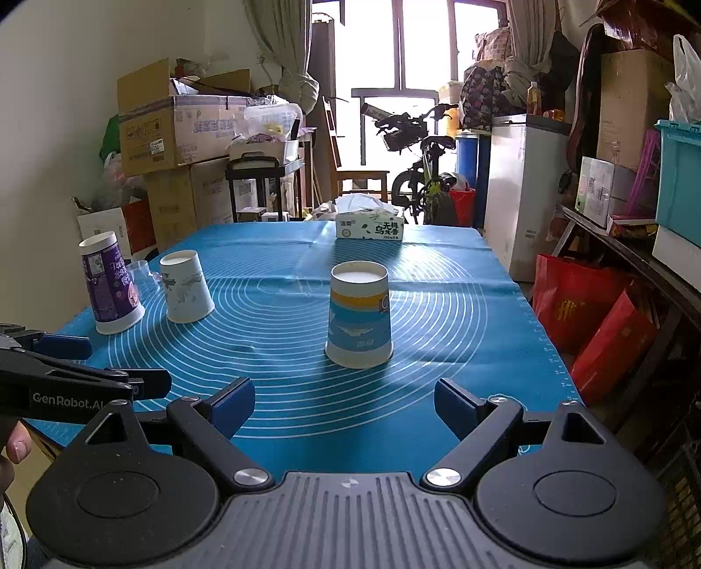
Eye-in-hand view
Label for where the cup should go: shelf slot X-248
Range to the banded cup at column 359, row 319 (cm)?

28.9

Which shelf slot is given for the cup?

The cup should go in shelf slot X-248.

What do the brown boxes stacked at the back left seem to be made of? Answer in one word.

Cardboard

Can you tell how far point column 556, row 283 is from the camera (cm)?

95.5

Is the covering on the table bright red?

No, it's blue.

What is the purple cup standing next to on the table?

A white patterned cup

